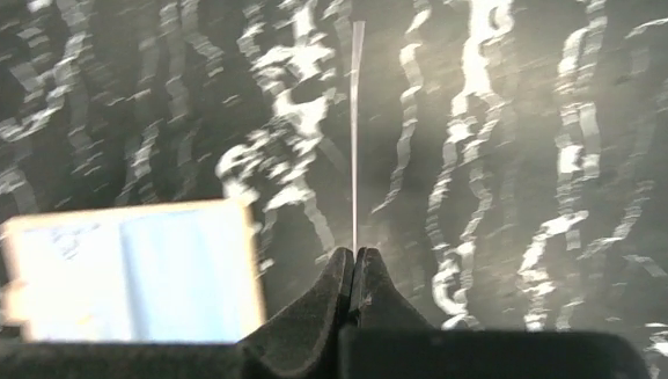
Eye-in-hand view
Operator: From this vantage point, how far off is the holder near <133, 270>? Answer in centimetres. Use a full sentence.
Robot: The camera sees the holder near <133, 270> at a depth of 32.5 centimetres.
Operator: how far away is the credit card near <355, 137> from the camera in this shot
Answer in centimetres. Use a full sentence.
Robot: Along the camera's viewing axis, the credit card near <355, 137> is 29.8 centimetres out.
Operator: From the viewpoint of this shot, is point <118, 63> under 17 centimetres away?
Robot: no
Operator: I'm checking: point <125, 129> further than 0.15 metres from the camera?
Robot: yes
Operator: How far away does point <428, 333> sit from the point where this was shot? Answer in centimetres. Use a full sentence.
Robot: From the lens, point <428, 333> is about 3.3 centimetres away.
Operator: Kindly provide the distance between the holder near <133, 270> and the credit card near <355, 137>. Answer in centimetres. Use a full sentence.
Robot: The holder near <133, 270> and the credit card near <355, 137> sit about 16.2 centimetres from each other.
